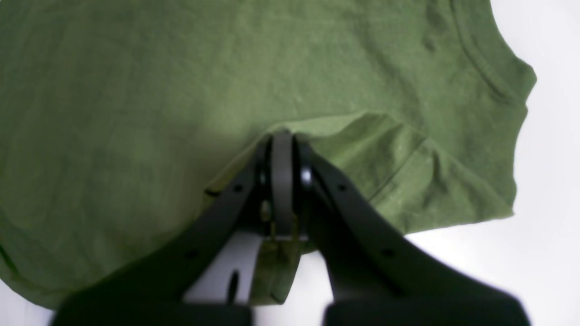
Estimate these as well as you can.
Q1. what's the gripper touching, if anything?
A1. its dark fingers look to be on the green cloth.

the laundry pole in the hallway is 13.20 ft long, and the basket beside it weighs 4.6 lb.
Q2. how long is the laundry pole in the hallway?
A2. the laundry pole is 13.20 ft long.

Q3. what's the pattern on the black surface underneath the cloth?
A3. the surface under the cloth isn't black, it's plain white.

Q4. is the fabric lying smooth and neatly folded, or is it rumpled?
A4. it's rumpled, with creases and uneven folds.

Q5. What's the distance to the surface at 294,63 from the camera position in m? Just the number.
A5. 0.199

